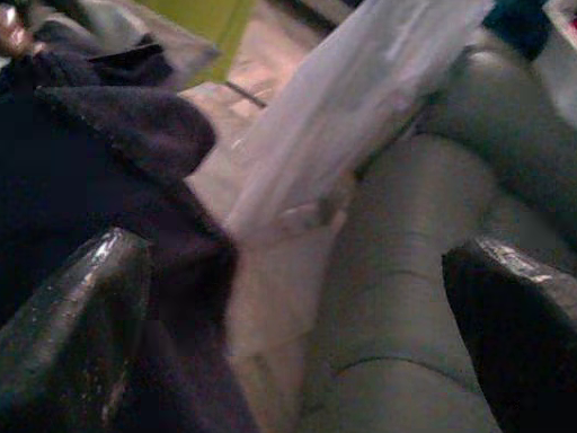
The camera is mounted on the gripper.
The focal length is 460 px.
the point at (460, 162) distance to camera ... 89.3 cm.
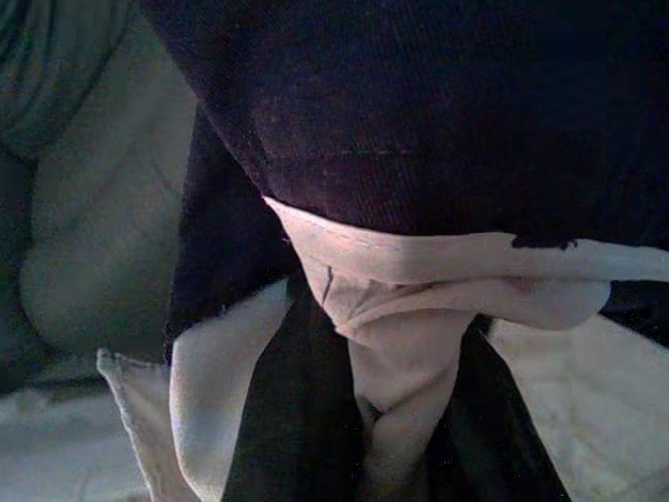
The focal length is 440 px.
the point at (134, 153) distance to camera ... 65.9 cm.
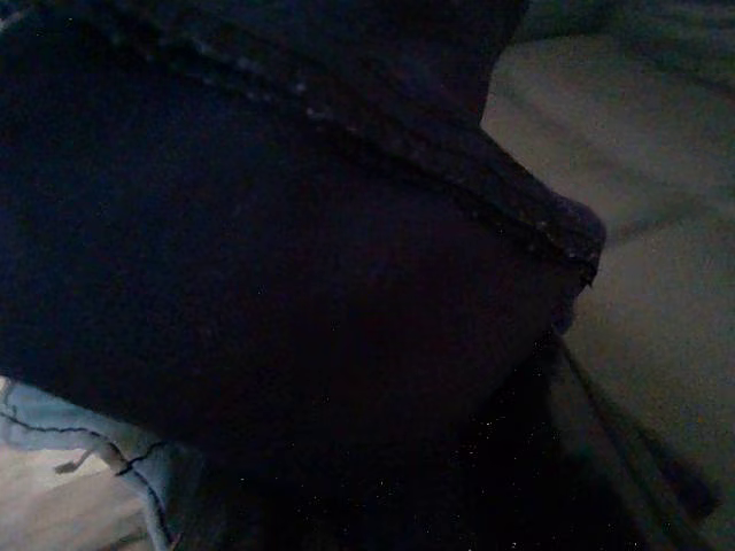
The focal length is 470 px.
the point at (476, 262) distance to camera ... 6.0 cm.
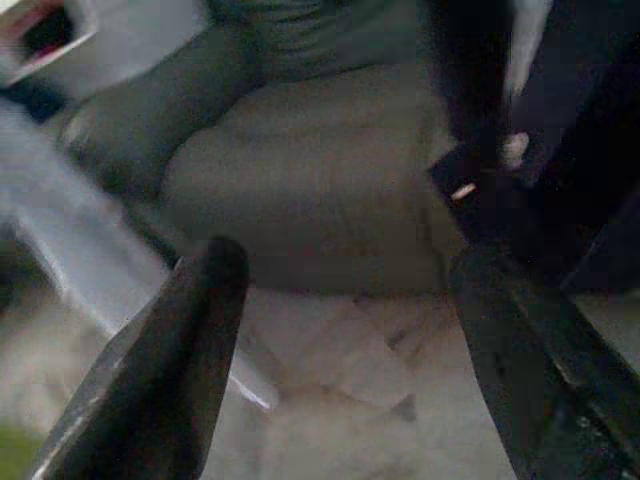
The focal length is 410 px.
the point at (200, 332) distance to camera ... 6.9 cm.
